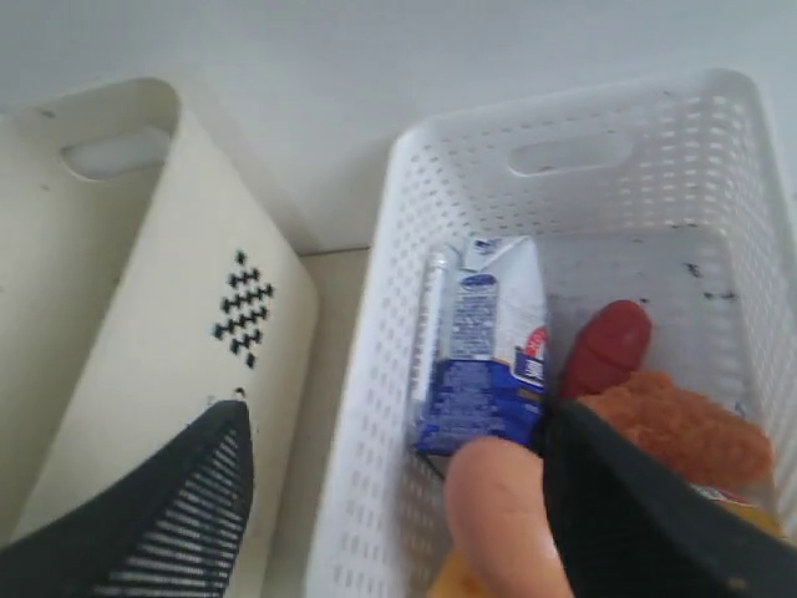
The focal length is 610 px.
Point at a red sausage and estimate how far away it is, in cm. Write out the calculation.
Position in the image: (604, 350)
Edges: (575, 339), (640, 366)
Size in pixels = √((640 - 575)² + (366 - 339)²) = 70 px
True size ≈ 2.8 cm
Depth = focal length × true size / size in pixels = 610 × 2.8 / 70 = 24.4 cm
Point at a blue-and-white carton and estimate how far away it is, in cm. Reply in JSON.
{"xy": [480, 361], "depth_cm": 24.8}
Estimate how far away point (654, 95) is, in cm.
24.5
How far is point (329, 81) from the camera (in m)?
0.27
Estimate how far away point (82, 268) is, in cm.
36.7
